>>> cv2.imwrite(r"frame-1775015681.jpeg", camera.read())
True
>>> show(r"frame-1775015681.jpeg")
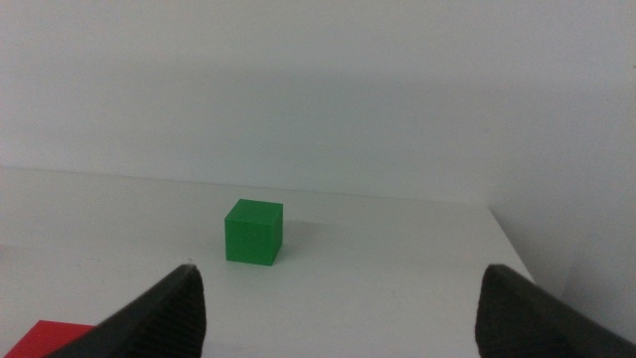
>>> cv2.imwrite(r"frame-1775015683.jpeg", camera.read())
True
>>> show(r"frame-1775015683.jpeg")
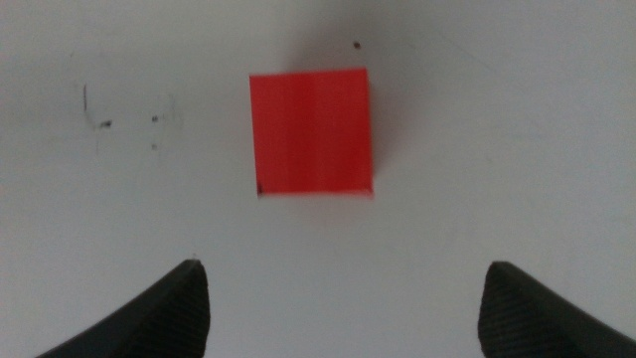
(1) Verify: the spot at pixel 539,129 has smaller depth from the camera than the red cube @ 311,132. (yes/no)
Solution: no
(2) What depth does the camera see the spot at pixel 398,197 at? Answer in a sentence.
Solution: The distance between the lens and the spot at pixel 398,197 is 24.0 centimetres.
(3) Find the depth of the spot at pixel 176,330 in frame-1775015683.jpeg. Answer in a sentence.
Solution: From where the picture was taken, the spot at pixel 176,330 in frame-1775015683.jpeg is about 9.8 centimetres away.
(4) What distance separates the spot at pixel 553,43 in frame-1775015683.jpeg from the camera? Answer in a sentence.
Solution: From where the picture was taken, the spot at pixel 553,43 in frame-1775015683.jpeg is about 22.6 centimetres away.
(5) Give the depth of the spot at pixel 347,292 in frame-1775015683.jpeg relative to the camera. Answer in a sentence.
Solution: The distance between the lens and the spot at pixel 347,292 in frame-1775015683.jpeg is 24.8 centimetres.
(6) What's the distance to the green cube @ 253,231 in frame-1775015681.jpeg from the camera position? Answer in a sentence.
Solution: Along the camera's viewing axis, the green cube @ 253,231 in frame-1775015681.jpeg is 46.8 centimetres out.
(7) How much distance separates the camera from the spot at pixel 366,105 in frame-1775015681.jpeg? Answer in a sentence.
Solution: Seen from the camera, the spot at pixel 366,105 in frame-1775015681.jpeg lies at a depth of 60.8 centimetres.
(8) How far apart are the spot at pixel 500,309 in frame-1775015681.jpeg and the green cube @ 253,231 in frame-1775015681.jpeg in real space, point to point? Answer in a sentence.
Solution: Taking depth into account, the spot at pixel 500,309 in frame-1775015681.jpeg and the green cube @ 253,231 in frame-1775015681.jpeg are 37.8 centimetres apart.
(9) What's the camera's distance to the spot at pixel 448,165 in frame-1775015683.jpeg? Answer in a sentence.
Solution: The spot at pixel 448,165 in frame-1775015683.jpeg sits 23.6 centimetres from the camera.
